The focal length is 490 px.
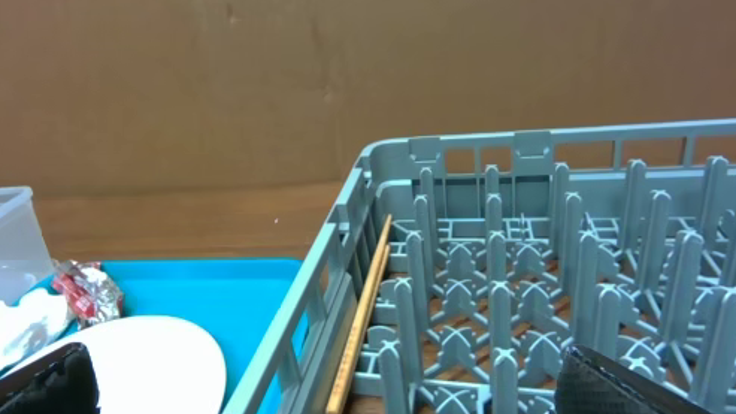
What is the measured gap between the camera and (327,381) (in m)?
0.289

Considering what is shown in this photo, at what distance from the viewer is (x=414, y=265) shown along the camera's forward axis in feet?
1.159

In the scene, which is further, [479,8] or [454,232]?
[479,8]

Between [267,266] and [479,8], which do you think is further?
[479,8]

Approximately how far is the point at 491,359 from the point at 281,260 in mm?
214

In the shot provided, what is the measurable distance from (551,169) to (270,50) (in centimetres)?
34.5

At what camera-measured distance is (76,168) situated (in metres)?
0.696

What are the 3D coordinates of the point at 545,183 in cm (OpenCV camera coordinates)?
(15.7, -2.2, 44.5)

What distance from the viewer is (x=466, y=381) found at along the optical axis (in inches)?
12.31

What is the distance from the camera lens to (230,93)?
60.5 centimetres

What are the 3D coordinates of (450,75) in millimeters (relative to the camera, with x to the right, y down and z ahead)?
(93, -151, 561)

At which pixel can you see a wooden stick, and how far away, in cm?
(359, 322), 34.1 cm

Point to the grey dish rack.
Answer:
(568, 269)

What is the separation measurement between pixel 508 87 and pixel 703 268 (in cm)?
26.8

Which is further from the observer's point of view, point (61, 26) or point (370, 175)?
point (61, 26)

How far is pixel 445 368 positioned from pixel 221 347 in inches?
6.87

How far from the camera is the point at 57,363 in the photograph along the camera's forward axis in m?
0.080

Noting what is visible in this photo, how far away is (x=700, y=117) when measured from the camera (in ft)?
1.802

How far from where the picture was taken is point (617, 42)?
52.3 centimetres
